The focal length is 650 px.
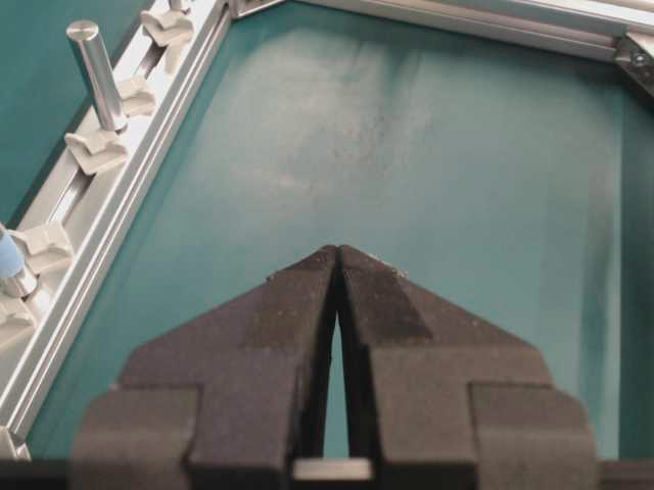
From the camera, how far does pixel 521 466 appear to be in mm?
66

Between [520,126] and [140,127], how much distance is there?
18.4 centimetres

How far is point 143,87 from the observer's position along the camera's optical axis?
0.284m

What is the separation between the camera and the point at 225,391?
0.075 m

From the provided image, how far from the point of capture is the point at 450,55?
349 millimetres

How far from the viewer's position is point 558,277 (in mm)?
281

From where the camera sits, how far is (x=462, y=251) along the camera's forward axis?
28.6 centimetres

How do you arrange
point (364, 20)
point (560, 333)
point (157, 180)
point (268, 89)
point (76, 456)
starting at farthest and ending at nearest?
point (364, 20)
point (268, 89)
point (157, 180)
point (560, 333)
point (76, 456)

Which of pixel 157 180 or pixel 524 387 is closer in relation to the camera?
pixel 524 387

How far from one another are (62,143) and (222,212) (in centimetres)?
8.7

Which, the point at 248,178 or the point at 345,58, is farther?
the point at 345,58

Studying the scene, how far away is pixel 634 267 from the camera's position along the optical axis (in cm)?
28.6

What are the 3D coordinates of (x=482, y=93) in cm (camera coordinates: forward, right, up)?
(33.6, 8.7, 7.6)

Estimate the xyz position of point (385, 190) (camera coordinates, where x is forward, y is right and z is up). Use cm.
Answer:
(30.1, 3.3, 2.3)

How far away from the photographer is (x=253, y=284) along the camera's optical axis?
27.3 centimetres

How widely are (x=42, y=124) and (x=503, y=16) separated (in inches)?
9.55

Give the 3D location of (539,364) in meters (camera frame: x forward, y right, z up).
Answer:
(0.078, 0.027, -0.015)

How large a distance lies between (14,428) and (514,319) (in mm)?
196

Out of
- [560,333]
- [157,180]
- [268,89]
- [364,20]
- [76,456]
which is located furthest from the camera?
[364,20]

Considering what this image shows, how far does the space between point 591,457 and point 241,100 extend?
0.929 feet

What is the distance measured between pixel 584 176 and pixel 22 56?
28.8 centimetres

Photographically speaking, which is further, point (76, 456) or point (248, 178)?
point (248, 178)

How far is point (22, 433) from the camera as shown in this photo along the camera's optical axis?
233 millimetres
